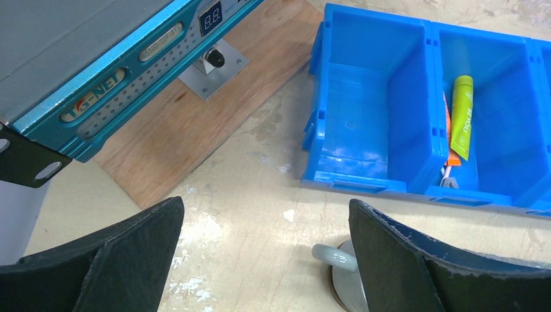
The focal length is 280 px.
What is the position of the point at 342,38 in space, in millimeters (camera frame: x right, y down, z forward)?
(95, -181, 423)

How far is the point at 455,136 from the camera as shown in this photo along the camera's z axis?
0.43m

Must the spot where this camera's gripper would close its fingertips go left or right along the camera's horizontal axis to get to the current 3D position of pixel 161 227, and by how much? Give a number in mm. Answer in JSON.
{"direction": "left", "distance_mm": 43}

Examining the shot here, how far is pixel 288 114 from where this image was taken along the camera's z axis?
45.3 cm

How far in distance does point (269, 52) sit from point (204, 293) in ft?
1.24

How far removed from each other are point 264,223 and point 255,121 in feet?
0.52

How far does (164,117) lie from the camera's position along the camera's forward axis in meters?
0.42

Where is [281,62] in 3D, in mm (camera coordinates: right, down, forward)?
(3, -157, 465)

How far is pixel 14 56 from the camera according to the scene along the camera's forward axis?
4.09 inches

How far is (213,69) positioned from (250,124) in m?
0.11

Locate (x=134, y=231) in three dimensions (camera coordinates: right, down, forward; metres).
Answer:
(-0.050, 0.026, 0.096)

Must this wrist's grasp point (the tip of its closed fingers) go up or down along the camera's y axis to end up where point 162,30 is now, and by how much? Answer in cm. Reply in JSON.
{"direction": "up", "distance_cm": 7.9}

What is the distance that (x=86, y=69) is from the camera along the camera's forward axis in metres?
0.11

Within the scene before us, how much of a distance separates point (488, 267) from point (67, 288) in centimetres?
9.8

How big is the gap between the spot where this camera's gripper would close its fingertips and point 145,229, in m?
0.06

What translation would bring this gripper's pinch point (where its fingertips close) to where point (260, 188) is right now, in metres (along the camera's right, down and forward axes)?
(-0.020, 0.022, 0.265)

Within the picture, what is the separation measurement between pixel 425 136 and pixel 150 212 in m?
0.34

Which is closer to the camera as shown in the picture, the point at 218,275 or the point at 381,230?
the point at 381,230

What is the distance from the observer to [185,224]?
1.274ft

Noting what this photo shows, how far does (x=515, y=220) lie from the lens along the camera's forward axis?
0.44 m

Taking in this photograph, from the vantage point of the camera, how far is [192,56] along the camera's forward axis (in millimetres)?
156

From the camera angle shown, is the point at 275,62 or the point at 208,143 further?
the point at 275,62

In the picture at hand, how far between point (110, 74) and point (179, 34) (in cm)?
3.6

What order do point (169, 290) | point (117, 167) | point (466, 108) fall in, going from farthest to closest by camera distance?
point (466, 108) → point (117, 167) → point (169, 290)

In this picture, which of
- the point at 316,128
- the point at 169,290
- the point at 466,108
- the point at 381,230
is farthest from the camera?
the point at 466,108

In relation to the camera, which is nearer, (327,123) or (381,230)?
(381,230)

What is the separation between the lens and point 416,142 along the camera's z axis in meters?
0.37
